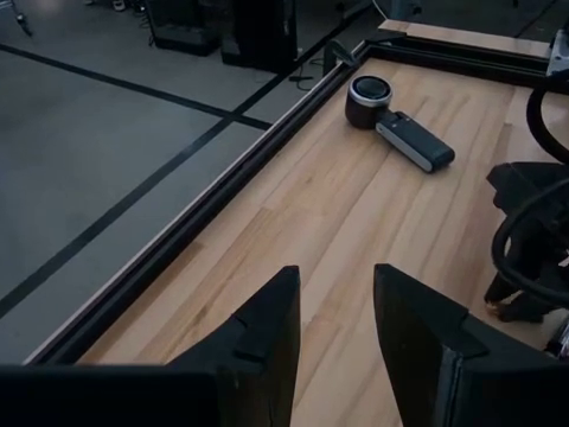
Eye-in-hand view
How far away does the spot at pixel (19, 256) sit from the point where this was shot?
A. 1.5 meters
B. 0.8 meters
C. 0.4 meters
=> A. 1.5 meters
Do you think the spot at pixel (203, 285) or the spot at pixel (128, 118) is closer to the camera?
A. the spot at pixel (203, 285)
B. the spot at pixel (128, 118)
=> A. the spot at pixel (203, 285)
dist the spot at pixel (128, 118) to the spot at pixel (203, 285)?
A. 1.1 meters
B. 2.1 meters
C. 0.6 meters
=> B. 2.1 meters
What's nearer the camera in this picture, the spot at pixel (25, 106) or the spot at pixel (372, 327)?
A. the spot at pixel (372, 327)
B. the spot at pixel (25, 106)
=> A. the spot at pixel (372, 327)
